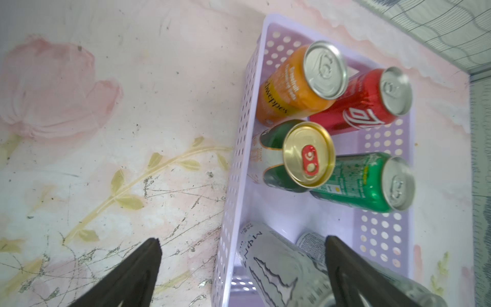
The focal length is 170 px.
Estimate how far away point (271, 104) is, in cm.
20.8
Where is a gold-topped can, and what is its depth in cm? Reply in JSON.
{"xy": [292, 159], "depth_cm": 14.6}
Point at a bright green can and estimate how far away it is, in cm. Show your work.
Pixel: (370, 182)
Opposite edges: (359, 207), (370, 153)
Size in the image = √((370 - 359)² + (207 - 153)²) = 55 px
Real size ≈ 6.1 cm
Depth = focal length × real size / size in the image = 170 × 6.1 / 55 = 18.9 cm
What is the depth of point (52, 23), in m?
0.20
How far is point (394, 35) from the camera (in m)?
0.40
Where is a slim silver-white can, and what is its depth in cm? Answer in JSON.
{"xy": [290, 278], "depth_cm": 12.7}
